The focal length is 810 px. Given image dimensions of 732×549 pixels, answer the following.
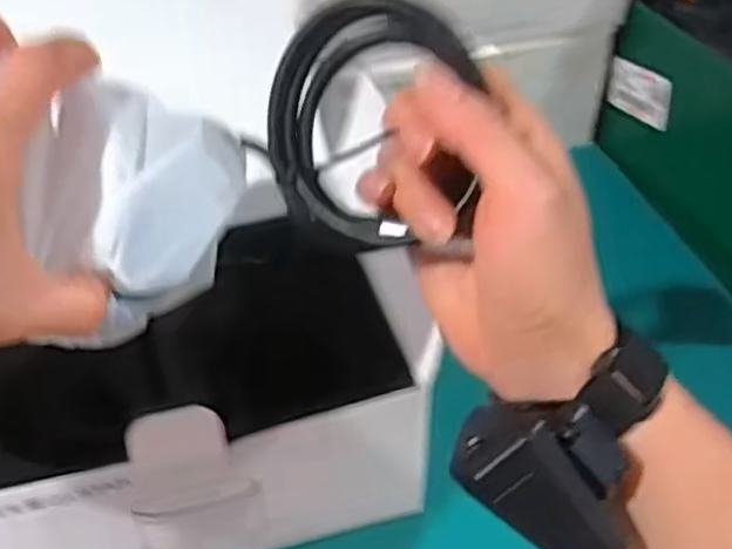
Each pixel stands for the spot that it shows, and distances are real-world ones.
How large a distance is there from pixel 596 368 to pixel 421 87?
11.9 centimetres

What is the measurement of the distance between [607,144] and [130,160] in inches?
23.32

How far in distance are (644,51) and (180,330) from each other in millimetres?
469

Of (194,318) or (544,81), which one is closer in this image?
(194,318)

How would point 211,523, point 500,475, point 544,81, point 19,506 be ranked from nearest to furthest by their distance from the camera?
point 500,475 < point 19,506 < point 211,523 < point 544,81

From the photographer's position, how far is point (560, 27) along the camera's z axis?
692 millimetres

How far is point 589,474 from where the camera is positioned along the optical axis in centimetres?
28.4

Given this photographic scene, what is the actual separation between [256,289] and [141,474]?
5.36 inches

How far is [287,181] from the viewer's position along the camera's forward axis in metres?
0.326

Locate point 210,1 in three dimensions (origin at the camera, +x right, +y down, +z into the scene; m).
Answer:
(-0.112, -0.196, 0.586)

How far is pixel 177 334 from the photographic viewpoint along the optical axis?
0.497 meters

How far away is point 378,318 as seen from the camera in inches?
19.20

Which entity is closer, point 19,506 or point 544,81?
point 19,506

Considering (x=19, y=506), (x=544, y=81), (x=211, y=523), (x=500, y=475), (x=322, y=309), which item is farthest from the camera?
(x=544, y=81)

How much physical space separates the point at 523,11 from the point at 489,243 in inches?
17.35

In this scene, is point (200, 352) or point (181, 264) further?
point (200, 352)

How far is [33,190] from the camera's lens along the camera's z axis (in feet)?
0.967

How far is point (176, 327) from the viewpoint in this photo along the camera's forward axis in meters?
0.497

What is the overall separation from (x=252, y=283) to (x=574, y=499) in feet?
0.863

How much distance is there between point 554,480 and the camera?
0.279 m

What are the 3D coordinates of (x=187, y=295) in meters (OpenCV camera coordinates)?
(-0.083, 0.010, 0.374)

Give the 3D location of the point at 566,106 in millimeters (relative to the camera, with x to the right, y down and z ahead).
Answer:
(179, -150, 740)

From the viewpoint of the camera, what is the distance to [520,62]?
27.73 inches
